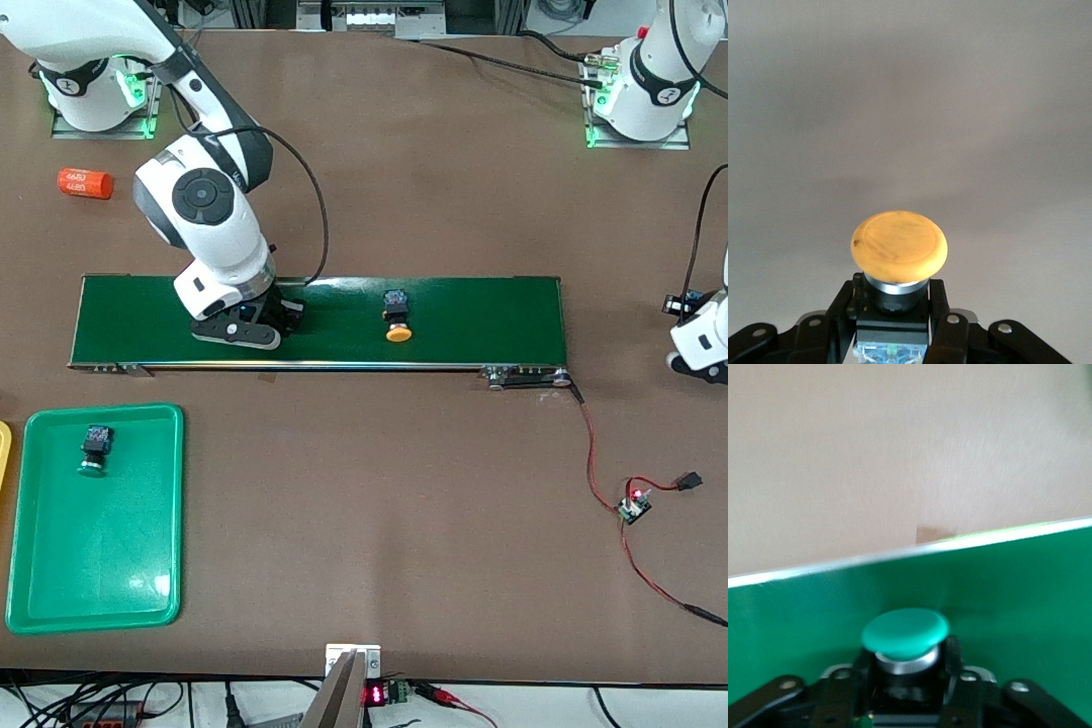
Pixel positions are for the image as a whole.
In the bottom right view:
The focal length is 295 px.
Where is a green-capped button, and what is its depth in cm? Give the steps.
Position in the image: (904, 634)
Edge pixels: (861, 640), (949, 628)
Size in the image = √((949 − 861)² + (640 − 628)²) = 89 px
Physical size ≈ 4.0 cm
Depth = focal length × physical size / size in the image = 295 × 4.0 / 89 = 13.3 cm
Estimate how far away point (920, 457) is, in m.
0.213
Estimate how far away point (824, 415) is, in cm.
21.7
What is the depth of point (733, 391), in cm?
22.1
